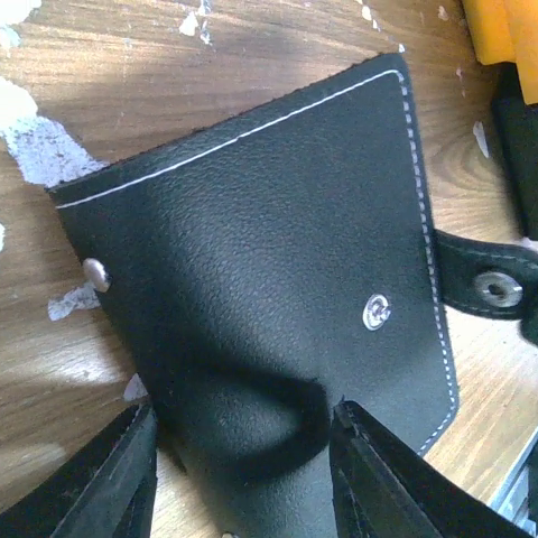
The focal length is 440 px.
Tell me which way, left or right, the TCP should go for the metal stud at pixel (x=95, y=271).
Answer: Left
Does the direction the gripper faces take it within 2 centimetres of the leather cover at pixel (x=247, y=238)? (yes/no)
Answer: No
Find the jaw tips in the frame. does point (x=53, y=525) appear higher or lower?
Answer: Lower
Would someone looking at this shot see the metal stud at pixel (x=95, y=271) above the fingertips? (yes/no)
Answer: Yes
